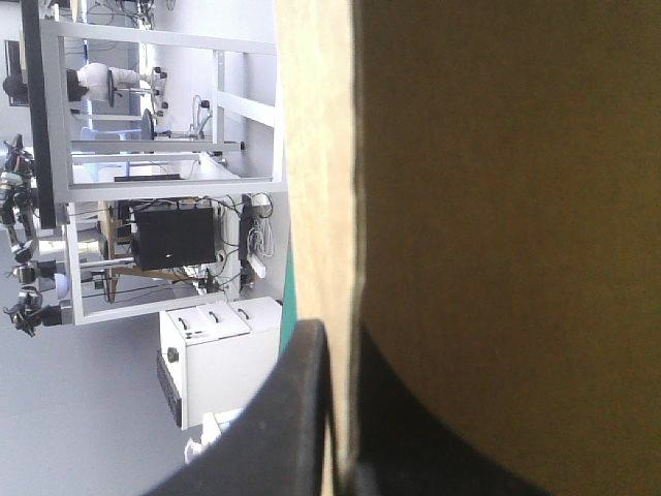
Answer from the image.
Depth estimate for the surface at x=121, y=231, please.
The surface at x=121, y=231 sits about 3.07 m away.
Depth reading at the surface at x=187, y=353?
The surface at x=187, y=353 sits about 2.49 m away.
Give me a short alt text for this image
Sideways wrist-cam view of a lab behind a close-up tan surface
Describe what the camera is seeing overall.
The view is turned sideways and looks across a lab or workshop area with pale metal frames, loose cables, a dark box-like item and a white drawer unit. A large tan-brown surface fills the right side up close, with dark gripper-like parts at the bottom. A person in a light top is in the background at the upper left.
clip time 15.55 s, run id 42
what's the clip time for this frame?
15.55 s
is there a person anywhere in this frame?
Yes, someone in a light top is visible at the upper left.
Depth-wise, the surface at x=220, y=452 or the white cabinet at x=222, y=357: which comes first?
The surface at x=220, y=452 is nearer the lens.
